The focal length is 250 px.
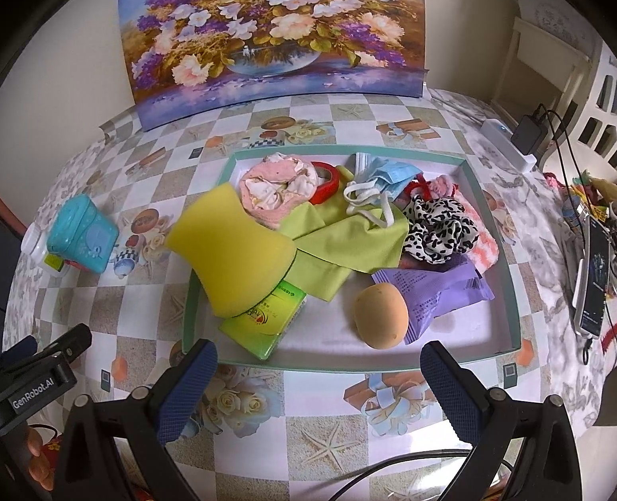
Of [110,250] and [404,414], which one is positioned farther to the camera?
[110,250]

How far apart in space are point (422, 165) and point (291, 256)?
0.21m

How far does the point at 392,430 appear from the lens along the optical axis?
14.9cm

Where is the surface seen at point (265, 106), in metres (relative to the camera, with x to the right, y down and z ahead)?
(-0.077, -0.258, 0.378)

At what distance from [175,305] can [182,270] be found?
0.128 ft

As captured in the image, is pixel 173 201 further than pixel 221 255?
Yes

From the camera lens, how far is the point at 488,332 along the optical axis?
176 mm

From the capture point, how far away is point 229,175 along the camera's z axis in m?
0.27

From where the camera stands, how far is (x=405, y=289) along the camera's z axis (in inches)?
6.65

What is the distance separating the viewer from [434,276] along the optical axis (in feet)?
0.52

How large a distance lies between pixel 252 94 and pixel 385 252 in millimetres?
395

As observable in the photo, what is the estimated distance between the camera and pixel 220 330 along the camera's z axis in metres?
0.18

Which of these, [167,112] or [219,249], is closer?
[219,249]

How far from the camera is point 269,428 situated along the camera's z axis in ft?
0.52

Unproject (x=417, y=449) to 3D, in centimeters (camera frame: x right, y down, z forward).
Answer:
(9.0, 16.3, 13.7)

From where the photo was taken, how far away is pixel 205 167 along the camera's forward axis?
1.016 feet

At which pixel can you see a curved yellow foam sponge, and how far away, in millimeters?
(232, 256), 167 millimeters

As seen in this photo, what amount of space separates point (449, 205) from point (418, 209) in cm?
2.7
